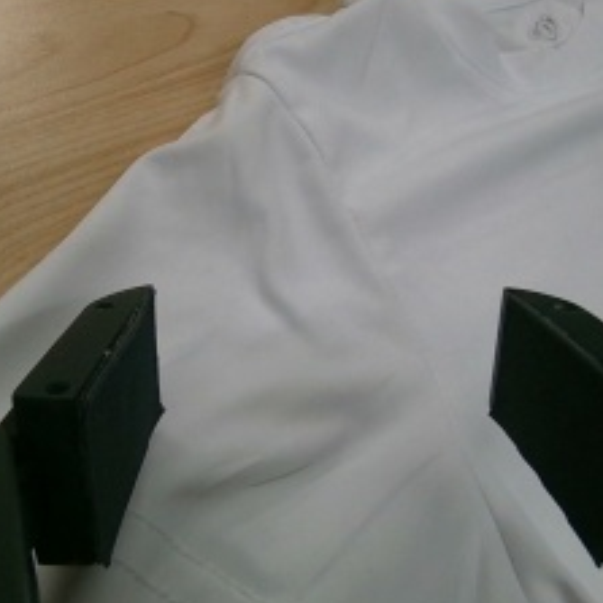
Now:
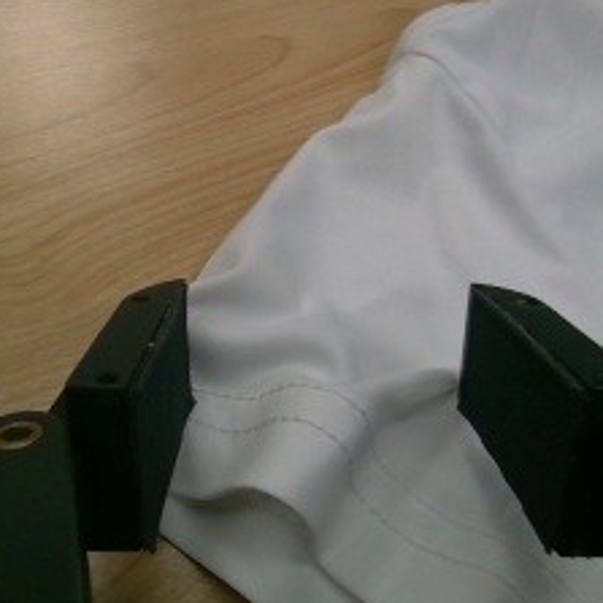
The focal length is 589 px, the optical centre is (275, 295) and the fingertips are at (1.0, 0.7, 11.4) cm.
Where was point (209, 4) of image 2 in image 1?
out of view
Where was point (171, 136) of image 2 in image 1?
[77, 112]
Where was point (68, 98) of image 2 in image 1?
out of view
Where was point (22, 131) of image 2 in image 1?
out of view
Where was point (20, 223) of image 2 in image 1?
out of view
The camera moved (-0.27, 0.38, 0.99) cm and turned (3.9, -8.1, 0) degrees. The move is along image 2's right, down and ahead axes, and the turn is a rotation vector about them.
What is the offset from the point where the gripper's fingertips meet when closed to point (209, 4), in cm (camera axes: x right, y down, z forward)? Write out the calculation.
In image 1: out of view, so can't triangulate
Estimated depth ≈ 17.7 cm
Right of the camera = (x - centre x) × depth / focal length = (209 - 275) × 17.7 / 589 = -2.0 cm
Down from the camera = (y - centre y) × depth / focal length = (4 - 295) × 17.7 / 589 = -8.7 cm
Offset = (right, down, depth) - fingertips = (-2.0, -8.7, 17.7) - (1.0, 0.7, 11.4) = (-3.0, -9.4, 6.3) cm
Between the fingers? no
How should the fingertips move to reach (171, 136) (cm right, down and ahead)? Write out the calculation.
In image 1: (77, 112)
Lens distortion: small
Without the rotation = (77, 112) rotated by (-3.9, 8.1, 0) degrees = (169, 161)
Shift in y = 161 - 136 = 25 px
Pixels from centre = 161 - 295 = -134 px
Depth = (focal length × move down - pixels from centre × move ahead) / shift = (589 × 0.38 - (-134) × 0.99) / 25 = (223.82 - (-132.66)) / 25 = 356.48 / 25 = 14.3 cm
Right of the camera = (x - centre x) × depth / focal length = (171 - 275) × 14.3 / 589 = -2.5 cm
Down from the camera = (y - centre y) × depth / focal length = (136 - 295) × 14.3 / 589 = -3.9 cm
Offset = (right, down, depth) - fingertips = (-2.5, -3.9, 14.3) - (1.0, 0.7, 11.4) = (-3.5, -4.6, 2.9) cm
Between the fingers? no
